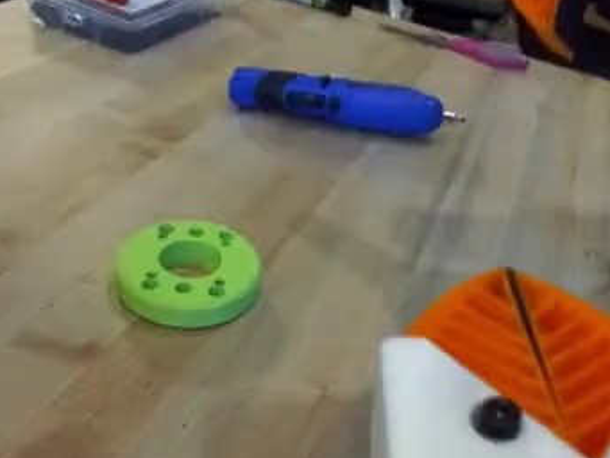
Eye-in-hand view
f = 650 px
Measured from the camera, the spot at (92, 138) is 0.55 m away.
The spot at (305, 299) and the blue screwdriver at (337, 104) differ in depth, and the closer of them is the spot at (305, 299).
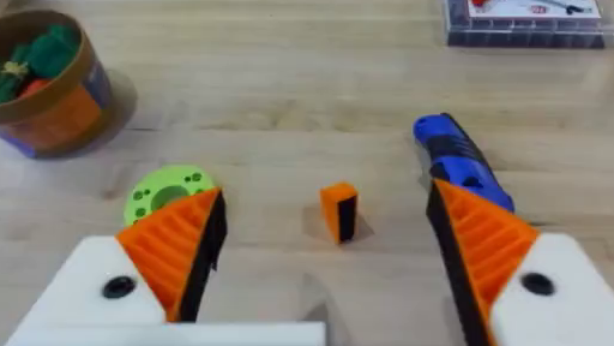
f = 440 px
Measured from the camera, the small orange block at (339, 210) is 0.35 m away.
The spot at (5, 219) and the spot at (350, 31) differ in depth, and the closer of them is the spot at (5, 219).
